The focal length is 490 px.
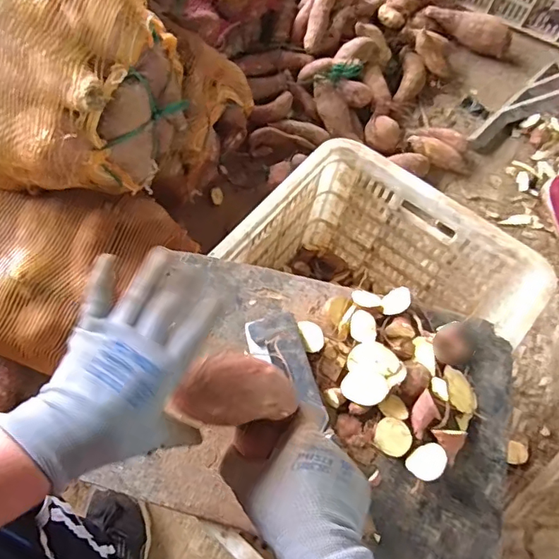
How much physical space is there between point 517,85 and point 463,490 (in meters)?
1.001

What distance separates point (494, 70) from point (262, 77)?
539 millimetres

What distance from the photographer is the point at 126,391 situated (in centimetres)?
31.5

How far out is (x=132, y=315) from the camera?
33.9cm

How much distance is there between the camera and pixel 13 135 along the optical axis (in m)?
0.565

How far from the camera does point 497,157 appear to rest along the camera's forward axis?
1126 millimetres

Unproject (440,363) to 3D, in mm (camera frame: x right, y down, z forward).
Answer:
(174, 96, 581)

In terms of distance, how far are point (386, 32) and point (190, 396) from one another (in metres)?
1.073

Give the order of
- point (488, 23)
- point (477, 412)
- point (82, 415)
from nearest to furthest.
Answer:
point (82, 415)
point (477, 412)
point (488, 23)

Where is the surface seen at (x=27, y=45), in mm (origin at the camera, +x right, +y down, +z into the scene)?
(-293, -271, 548)

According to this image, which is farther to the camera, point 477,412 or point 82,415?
point 477,412

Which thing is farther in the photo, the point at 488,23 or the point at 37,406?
the point at 488,23

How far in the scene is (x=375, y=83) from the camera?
3.606 feet

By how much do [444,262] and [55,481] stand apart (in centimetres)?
65.8

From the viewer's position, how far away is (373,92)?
109.8cm

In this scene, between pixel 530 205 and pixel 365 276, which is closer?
pixel 365 276

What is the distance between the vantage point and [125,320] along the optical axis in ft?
1.103

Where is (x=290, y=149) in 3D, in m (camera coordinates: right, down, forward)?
(0.014, -0.272, 1.072)

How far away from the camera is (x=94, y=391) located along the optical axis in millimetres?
310

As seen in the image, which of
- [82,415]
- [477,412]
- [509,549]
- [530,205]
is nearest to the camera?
[82,415]

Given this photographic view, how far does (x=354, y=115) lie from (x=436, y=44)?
243mm

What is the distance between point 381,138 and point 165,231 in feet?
1.787

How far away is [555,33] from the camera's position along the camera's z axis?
1281 mm
